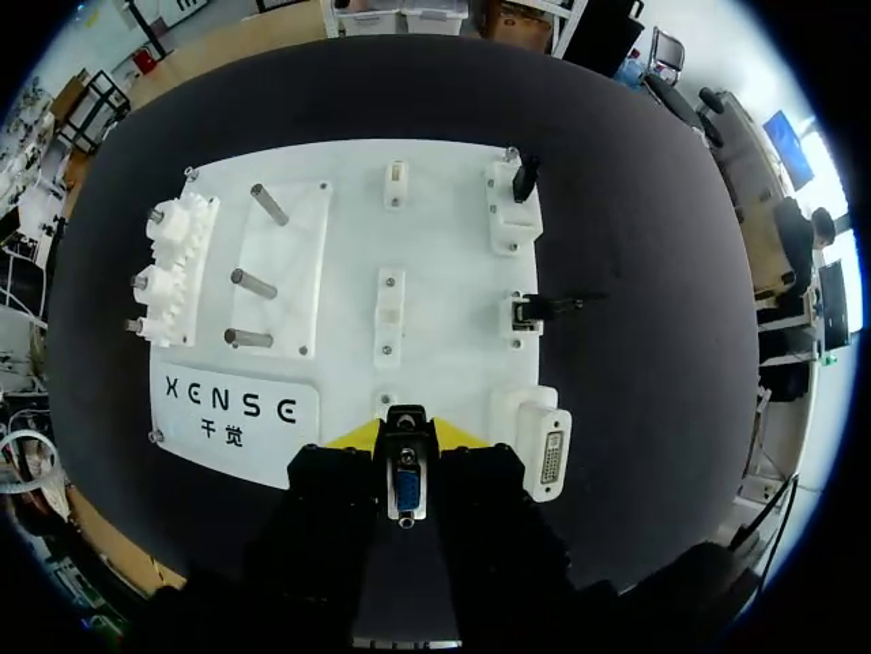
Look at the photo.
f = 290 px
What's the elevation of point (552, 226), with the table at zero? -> 0.0 cm
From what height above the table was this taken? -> 17.7 cm
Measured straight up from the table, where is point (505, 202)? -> 2.7 cm
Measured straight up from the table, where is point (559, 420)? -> 6.4 cm
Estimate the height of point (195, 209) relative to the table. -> 2.2 cm
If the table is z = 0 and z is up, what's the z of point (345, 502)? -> 11.2 cm
